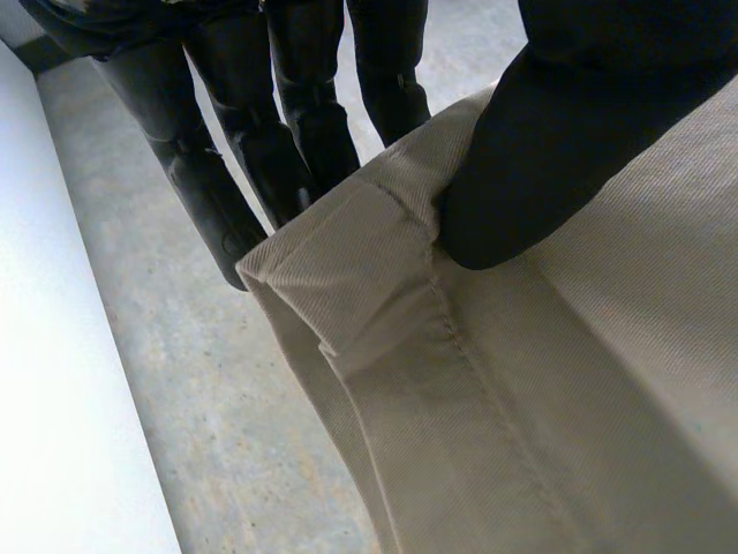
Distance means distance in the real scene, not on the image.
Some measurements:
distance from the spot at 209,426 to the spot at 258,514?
around 164 millimeters
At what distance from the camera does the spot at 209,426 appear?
around 756 millimeters
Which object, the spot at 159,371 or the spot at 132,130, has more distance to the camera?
the spot at 132,130
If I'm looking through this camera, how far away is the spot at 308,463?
around 712 millimeters
